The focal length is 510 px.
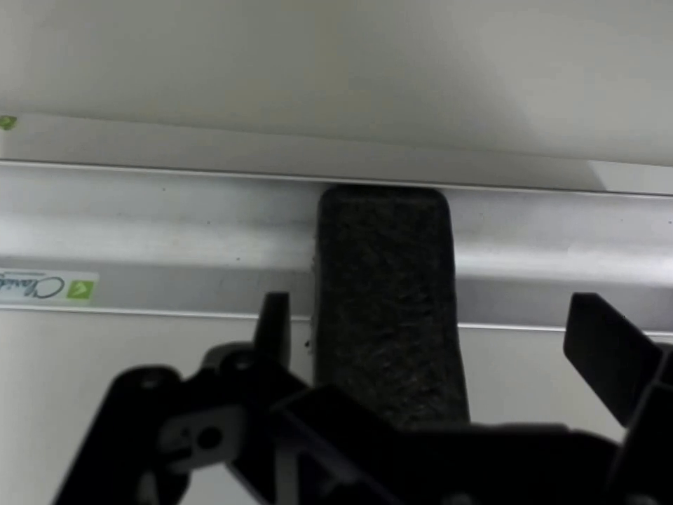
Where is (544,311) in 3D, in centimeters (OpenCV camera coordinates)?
(9.2, 2.6, 22.9)

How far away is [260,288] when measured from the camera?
22.2 centimetres

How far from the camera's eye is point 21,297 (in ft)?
0.691

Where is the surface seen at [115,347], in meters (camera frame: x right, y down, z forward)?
(-0.088, 0.038, 0.204)

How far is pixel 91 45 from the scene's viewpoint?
349 millimetres

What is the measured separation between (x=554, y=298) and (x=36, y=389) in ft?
0.712

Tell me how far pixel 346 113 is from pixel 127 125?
0.453ft

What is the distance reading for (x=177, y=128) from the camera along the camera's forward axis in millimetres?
289

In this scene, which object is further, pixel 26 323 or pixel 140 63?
pixel 140 63

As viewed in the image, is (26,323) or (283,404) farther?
(26,323)

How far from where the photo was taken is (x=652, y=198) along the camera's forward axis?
207 millimetres

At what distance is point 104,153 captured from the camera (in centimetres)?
26.9

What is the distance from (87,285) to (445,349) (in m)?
0.150

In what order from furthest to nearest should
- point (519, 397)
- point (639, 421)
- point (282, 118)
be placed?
point (282, 118) > point (519, 397) > point (639, 421)

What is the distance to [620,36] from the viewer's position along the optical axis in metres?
0.365

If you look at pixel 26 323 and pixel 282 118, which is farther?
pixel 282 118

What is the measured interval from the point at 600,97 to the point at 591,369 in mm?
277

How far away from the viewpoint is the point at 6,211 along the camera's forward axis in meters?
0.208

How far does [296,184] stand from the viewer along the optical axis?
0.198 metres

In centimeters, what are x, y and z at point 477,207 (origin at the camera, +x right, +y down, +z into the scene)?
(5.7, -1.8, 20.8)

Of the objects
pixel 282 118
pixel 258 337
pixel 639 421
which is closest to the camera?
pixel 639 421

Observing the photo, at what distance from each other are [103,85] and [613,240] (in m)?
0.312

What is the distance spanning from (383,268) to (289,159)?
11.9 cm
